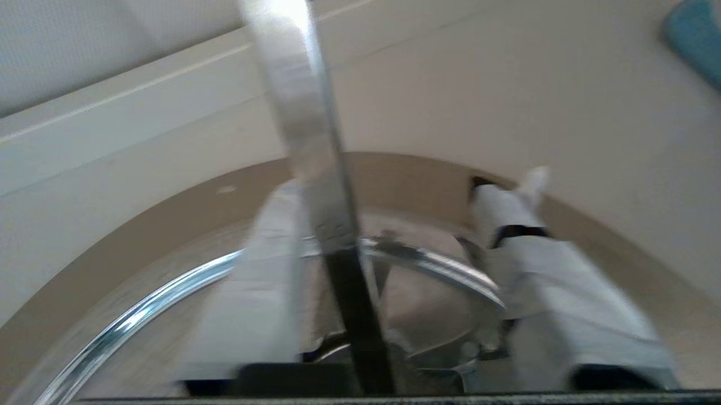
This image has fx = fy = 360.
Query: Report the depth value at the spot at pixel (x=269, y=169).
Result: around 0.172 m
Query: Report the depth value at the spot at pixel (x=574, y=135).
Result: around 0.155 m
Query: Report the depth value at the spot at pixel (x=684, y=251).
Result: around 0.129 m
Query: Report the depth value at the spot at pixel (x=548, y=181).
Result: around 0.147 m
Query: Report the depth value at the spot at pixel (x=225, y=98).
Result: around 0.193 m
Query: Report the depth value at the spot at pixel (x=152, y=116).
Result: around 0.188 m
